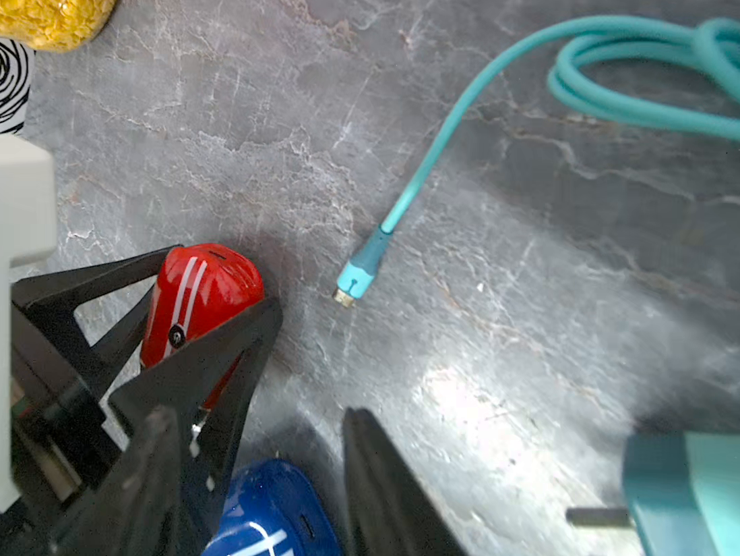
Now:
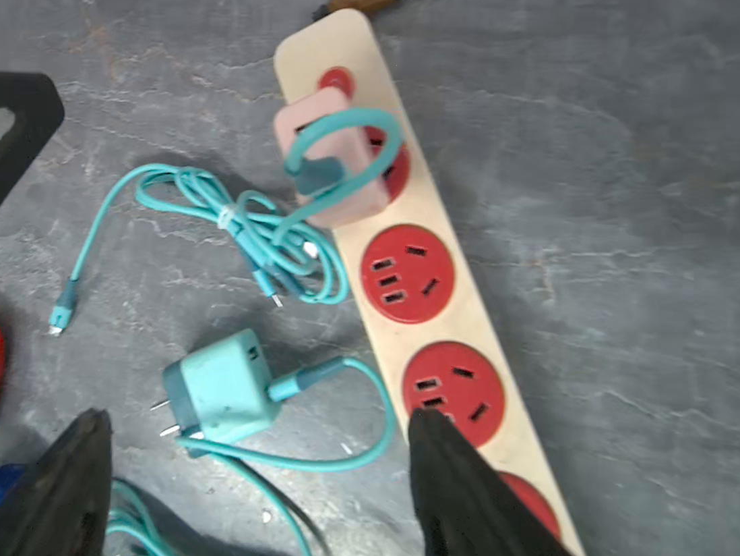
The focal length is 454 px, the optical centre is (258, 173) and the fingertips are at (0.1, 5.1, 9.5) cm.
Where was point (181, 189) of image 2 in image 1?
[718, 73]
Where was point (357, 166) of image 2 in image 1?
out of view
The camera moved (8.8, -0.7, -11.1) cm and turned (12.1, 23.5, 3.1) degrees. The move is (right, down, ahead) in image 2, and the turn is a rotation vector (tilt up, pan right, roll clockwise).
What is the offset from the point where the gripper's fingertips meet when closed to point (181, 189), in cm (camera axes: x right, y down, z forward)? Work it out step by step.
In image 1: (718, 73)
Lens distortion: small
With the camera's turn undone = (718, 73) rotated by (-12.1, -23.5, -3.1) degrees = (433, 170)
Shift in x = 433 - 181 = 252 px
Pixels from centre = 433 - 258 = 175 px
Depth = (focal length · move right - pixels from centre · move ahead) / shift = (454 · 8.8 - 175 · (-11.1)) / 252 = (3995.2 - (-1942.5)) / 252 = 5937.7 / 252 = 23.6 cm
Right of the camera = (x - centre x) · depth / focal length = (181 - 258) · 23.6 / 454 = -4.0 cm
Down from the camera = (y - centre y) · depth / focal length = (189 - 173) · 23.6 / 454 = 0.8 cm
Offset = (right, down, depth) - fingertips = (-4.0, 0.8, 23.6) - (0.1, 5.1, 9.5) = (-4.1, -4.3, 14.1) cm
Would closing now pinch that exact spot? no
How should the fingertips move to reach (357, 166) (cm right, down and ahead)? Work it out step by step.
In image 1: out of view, so can't triangulate
Estimated depth ≈ 14.6 cm
Right of the camera = (x - centre x) · depth / focal length = (357 - 258) · 14.6 / 454 = 3.2 cm
Down from the camera = (y - centre y) · depth / focal length = (166 - 173) · 14.6 / 454 = -0.2 cm
Offset = (right, down, depth) - fingertips = (3.2, -0.2, 14.6) - (0.1, 5.1, 9.5) = (3.1, -5.3, 5.1) cm
Would closing now pinch that exact spot? no
